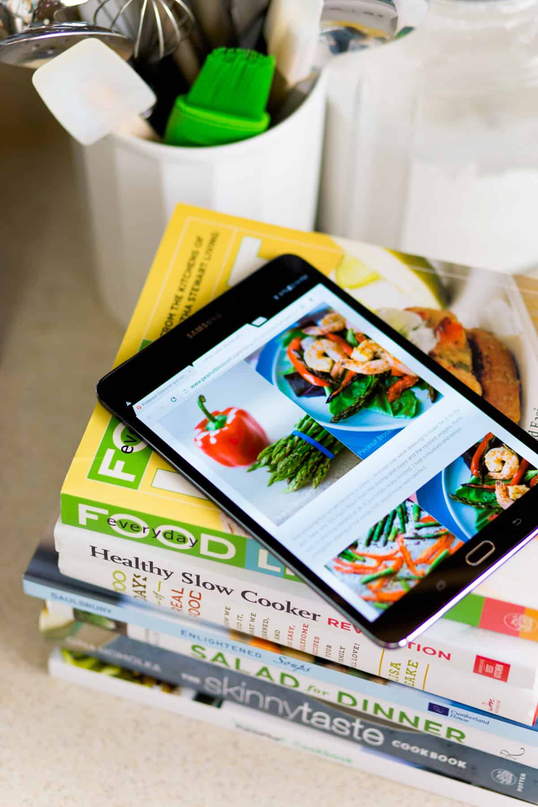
the green silicone basting brush physical width:
5 cm.
the white silicone spatula real width:
6 cm.
estimated depth of the white silicone spatula:
77 cm.
dist the green silicone basting brush at pixel x=223, y=100 to the white silicone spatula at pixel x=92, y=91:
8 cm.
